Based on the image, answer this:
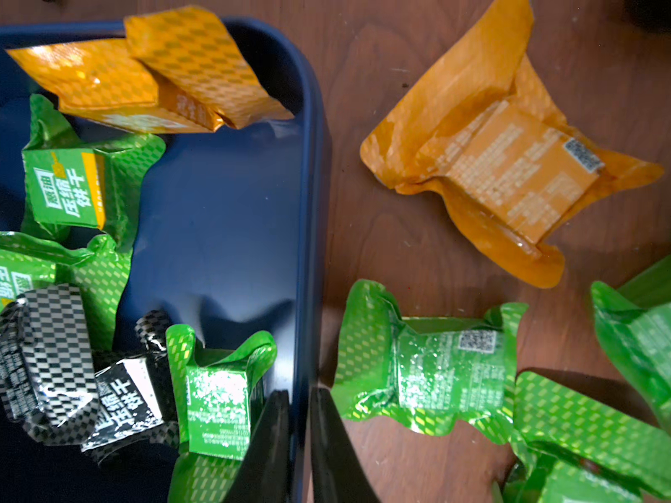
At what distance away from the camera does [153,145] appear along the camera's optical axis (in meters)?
0.12

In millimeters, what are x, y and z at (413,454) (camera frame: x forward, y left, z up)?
(144, -37, -93)

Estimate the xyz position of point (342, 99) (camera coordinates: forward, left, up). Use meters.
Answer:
(0.125, -0.002, 0.062)

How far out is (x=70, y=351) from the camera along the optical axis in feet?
0.37

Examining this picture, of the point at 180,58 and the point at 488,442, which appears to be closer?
the point at 180,58

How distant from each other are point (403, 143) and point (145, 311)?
14.4 cm

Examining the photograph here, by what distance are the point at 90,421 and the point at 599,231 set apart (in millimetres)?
232

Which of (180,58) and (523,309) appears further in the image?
(523,309)

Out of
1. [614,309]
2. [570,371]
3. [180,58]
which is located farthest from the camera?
[570,371]

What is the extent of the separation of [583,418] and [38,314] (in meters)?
0.23

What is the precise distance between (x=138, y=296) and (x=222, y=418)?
7.5 cm

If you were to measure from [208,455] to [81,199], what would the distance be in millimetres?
115

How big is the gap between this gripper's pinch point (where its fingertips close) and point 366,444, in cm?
6.8

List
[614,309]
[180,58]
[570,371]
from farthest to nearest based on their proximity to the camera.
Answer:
[570,371] > [614,309] > [180,58]

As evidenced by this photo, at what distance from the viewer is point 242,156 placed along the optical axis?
0.413 feet

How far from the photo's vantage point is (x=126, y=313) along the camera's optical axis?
0.449 ft

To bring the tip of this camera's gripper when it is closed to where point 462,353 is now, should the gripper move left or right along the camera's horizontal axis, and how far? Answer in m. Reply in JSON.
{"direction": "right", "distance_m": 0.059}

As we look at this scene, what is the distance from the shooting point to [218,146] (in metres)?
0.13

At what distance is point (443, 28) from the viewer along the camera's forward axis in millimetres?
120

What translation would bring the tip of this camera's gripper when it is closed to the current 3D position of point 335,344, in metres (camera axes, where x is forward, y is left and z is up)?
(0.043, -0.009, 0.008)

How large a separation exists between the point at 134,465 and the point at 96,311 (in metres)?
0.08

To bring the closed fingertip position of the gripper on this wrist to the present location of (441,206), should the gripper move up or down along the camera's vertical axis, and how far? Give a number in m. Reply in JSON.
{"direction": "up", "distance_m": 0.068}

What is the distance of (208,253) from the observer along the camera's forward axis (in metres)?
0.13

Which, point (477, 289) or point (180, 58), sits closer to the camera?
point (180, 58)

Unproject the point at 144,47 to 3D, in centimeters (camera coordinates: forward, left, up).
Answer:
(6.8, 5.0, 5.0)

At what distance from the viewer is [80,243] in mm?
131

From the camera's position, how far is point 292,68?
8.3 centimetres
